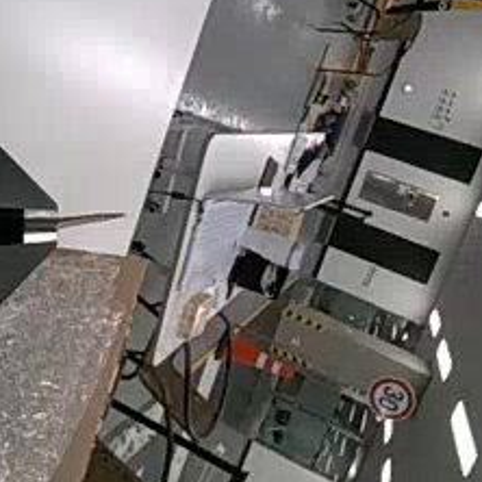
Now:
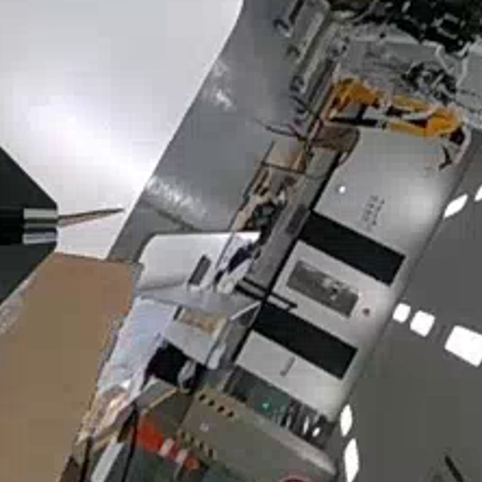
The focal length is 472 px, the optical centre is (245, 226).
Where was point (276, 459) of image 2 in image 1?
[368, 364]
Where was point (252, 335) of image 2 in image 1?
[330, 250]
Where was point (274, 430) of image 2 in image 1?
[363, 338]
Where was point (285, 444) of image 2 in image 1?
[375, 349]
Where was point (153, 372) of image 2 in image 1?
[235, 281]
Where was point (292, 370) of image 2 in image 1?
[374, 280]
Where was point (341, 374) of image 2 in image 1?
[426, 279]
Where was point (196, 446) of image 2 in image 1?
[289, 359]
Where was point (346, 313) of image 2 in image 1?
[424, 218]
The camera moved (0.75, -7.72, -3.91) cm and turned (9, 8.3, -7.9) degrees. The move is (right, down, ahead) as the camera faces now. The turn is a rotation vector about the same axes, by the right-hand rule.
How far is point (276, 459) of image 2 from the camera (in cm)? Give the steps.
Match in image 1: (368, 364)
Lens distortion: small
Corrected for the turn = (368, 364) rotated by (-9, -8.3, 7.9) degrees = (277, 456)
Shift in y = 456 - 459 = -3 px, too small to triangulate
Depth by eye ~ 773.3 cm
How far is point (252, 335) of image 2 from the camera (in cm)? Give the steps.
Match in image 1: (330, 250)
Lens distortion: small
Corrected for the turn = (330, 250) rotated by (-9, -8.3, 7.9) degrees = (253, 331)
Shift in y = 331 - 335 = -4 px, too small to triangulate
Depth by eye ~ 1095.6 cm
